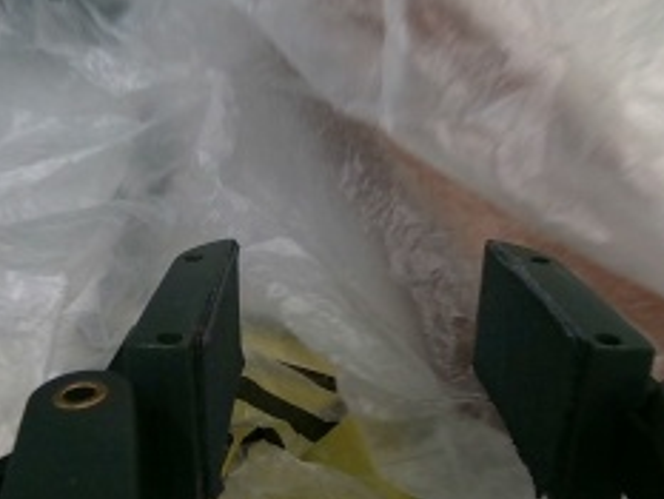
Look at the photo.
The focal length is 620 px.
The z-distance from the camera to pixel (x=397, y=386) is 6.4 inches.
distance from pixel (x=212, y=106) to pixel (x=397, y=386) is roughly 4.5 inches
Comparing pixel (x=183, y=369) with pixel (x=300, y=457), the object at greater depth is pixel (x=300, y=457).
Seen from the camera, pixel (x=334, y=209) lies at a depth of 7.7 inches.
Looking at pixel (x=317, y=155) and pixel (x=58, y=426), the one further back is pixel (x=317, y=155).
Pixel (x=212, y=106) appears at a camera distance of 8.4 inches.
